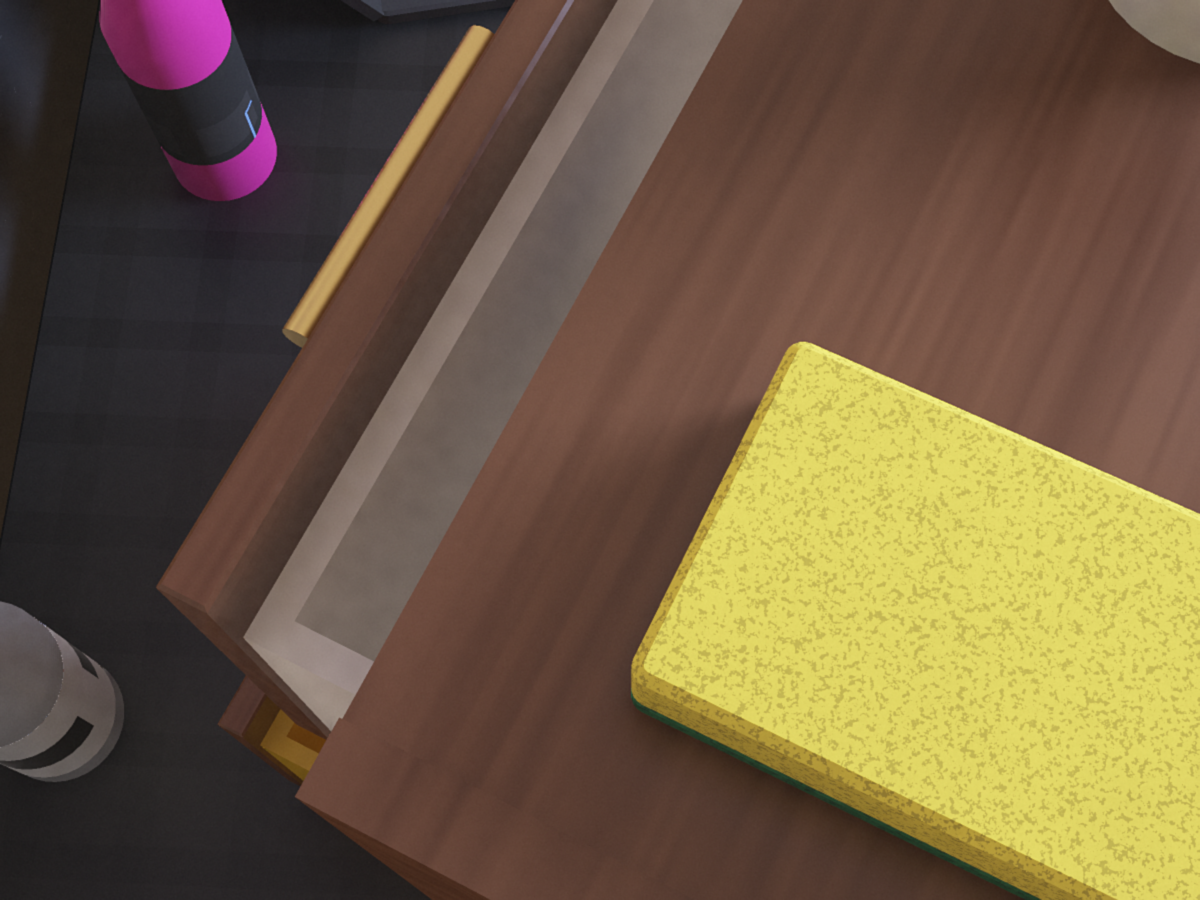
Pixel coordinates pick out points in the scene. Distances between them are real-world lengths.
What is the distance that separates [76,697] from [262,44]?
41.2 cm

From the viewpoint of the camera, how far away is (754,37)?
344 mm

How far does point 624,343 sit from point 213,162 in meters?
0.620

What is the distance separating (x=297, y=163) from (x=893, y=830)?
725 millimetres

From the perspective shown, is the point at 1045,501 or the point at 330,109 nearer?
the point at 1045,501

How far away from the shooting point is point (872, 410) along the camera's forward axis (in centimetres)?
28.7

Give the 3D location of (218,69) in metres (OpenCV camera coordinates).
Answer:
(-0.193, -0.192, 0.823)

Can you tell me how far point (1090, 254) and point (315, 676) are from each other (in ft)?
0.600

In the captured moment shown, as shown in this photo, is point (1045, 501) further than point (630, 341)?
No

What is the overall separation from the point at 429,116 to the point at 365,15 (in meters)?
0.544

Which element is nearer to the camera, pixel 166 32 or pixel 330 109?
pixel 166 32

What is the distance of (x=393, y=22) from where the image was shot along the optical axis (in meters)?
0.961

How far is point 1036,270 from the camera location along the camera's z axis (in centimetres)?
32.4

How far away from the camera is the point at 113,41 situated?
0.795 metres

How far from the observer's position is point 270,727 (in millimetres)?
683

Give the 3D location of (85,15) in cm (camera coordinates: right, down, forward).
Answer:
(-33.1, -28.0, 105.0)

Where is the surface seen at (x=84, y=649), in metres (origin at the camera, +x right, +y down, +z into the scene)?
(-0.265, 0.102, 0.837)

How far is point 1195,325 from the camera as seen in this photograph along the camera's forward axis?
32.0 centimetres

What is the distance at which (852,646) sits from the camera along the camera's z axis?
0.893 ft

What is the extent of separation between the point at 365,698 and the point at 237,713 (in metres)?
0.378

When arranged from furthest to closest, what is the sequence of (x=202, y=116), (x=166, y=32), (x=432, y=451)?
(x=202, y=116)
(x=166, y=32)
(x=432, y=451)

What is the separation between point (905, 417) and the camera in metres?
0.286

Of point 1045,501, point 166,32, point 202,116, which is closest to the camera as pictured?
point 1045,501
